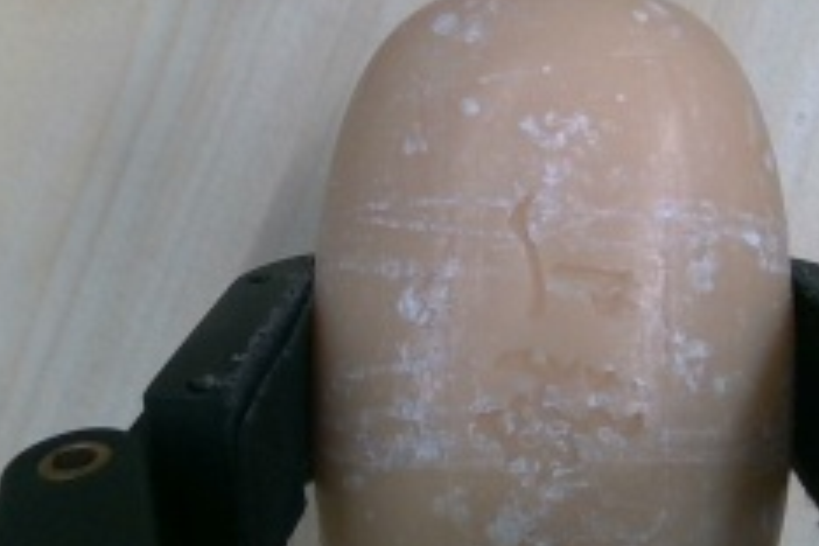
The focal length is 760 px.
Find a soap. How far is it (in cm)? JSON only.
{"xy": [551, 330], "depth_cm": 7.3}
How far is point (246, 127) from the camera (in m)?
0.138
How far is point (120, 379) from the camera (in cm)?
13.2
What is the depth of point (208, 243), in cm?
13.6
